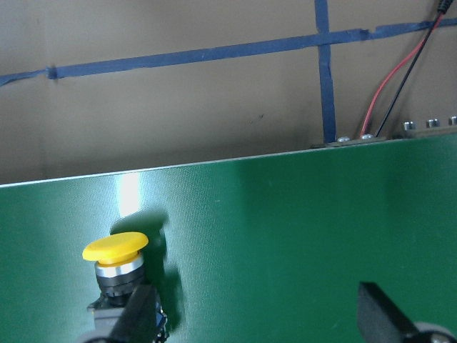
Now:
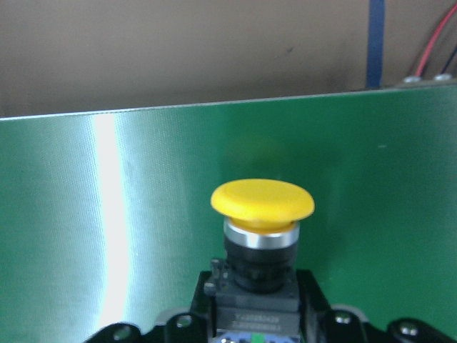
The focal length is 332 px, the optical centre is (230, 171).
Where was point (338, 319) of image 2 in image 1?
on the gripper
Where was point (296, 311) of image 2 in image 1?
on the gripper
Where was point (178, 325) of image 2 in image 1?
on the gripper
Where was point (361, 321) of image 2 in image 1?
on the gripper
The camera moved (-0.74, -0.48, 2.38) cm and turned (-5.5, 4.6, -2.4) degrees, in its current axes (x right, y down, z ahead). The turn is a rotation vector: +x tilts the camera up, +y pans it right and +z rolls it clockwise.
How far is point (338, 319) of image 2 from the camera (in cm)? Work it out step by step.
Match in image 1: it moves with the camera, so can't triangulate
Depth ≈ 11.0 cm
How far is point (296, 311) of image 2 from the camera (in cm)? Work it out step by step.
Match in image 1: it moves with the camera, so can't triangulate
Depth ≈ 12.1 cm
